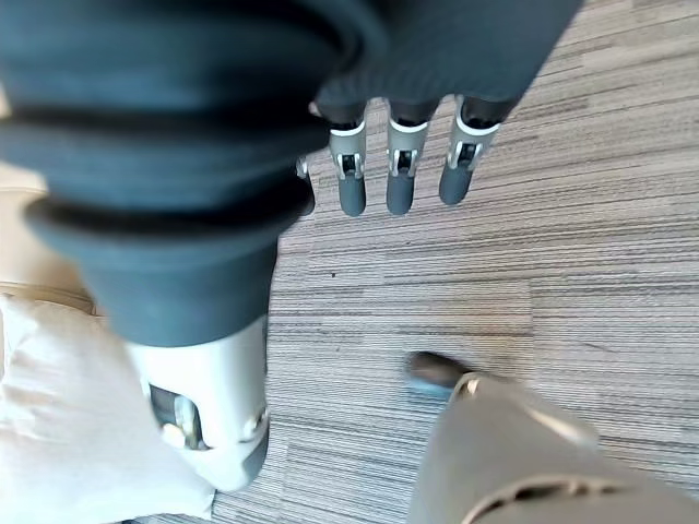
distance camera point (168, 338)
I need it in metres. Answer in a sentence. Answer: Along the camera's viewing axis, point (168, 338) is 0.066 m out.
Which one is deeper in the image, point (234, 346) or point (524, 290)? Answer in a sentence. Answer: When point (524, 290) and point (234, 346) are compared by camera distance, the farther is point (524, 290).
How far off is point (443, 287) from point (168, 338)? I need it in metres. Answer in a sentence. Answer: From point (168, 338) to point (443, 287) it is 0.620 m.
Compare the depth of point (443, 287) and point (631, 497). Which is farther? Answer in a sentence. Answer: Depth comparison of point (443, 287) and point (631, 497): the farther is point (443, 287).
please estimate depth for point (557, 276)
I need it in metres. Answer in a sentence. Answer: Point (557, 276) has a depth from the camera of 0.569 m.
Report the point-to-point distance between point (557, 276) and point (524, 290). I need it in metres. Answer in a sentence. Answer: Point (524, 290) lies at a distance from point (557, 276) of about 0.053 m.
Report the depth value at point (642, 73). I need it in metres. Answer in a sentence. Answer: Point (642, 73) sits 0.584 m from the camera.
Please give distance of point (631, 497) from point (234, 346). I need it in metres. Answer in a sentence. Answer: The estimated distance from point (234, 346) to point (631, 497) is 0.168 m.
